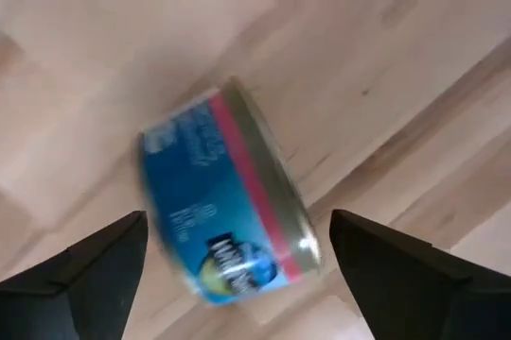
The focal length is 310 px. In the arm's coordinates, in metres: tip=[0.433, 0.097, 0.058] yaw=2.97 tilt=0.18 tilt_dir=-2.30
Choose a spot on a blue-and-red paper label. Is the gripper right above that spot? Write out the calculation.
Blue-and-red paper label: at (222, 204)
Spot straight below the gripper: (244, 222)
Gap right in the picture ≈ -0.009 m
Gap up in the picture ≈ 0.011 m
Picture right, in the arm's axes = (cos(yaw), sin(yaw)) = (cos(2.97), sin(2.97)) = (-0.985, 0.171)
Picture up, in the arm's axes = (-sin(yaw), cos(yaw)) = (-0.171, -0.985)
Move = gap right × picture right + gap up × picture up = -0.009 × (-0.985, 0.171) + 0.011 × (-0.171, -0.985) = (0.007, -0.012) m
New position = tip + move = (0.433, 0.097) + (0.007, -0.012) = (0.440, 0.085) m
Length of the move = √(0.007² + (-0.012)²) = 0.014 m
Lined up (within 0.02 m)? 0.014 < 0.02, so yes
